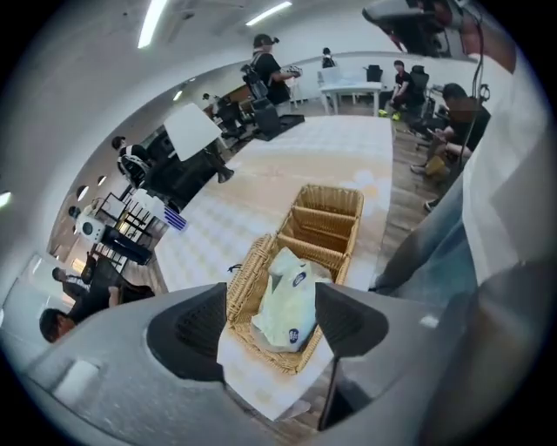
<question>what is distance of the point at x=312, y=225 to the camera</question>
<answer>Roughly 26.3 centimeters from the viewpoint.</answer>
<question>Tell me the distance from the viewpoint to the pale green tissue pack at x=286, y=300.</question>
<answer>Maybe 16.8 centimeters.</answer>
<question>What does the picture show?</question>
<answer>A gripper is over a table with a woven basket and a pale, soft pack, while several people sit and stand around the room.</answer>
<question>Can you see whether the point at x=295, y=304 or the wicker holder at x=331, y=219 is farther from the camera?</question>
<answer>The wicker holder at x=331, y=219 is the farther one.</answer>
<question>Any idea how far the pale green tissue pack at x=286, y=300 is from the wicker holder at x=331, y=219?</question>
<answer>roughly 15.3 centimeters</answer>
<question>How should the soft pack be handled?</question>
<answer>Grip it gently so the soft wrapping isn't crushed or torn.</answer>
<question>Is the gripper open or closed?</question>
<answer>It's open.</answer>
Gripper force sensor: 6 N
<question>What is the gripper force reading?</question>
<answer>6 N</answer>
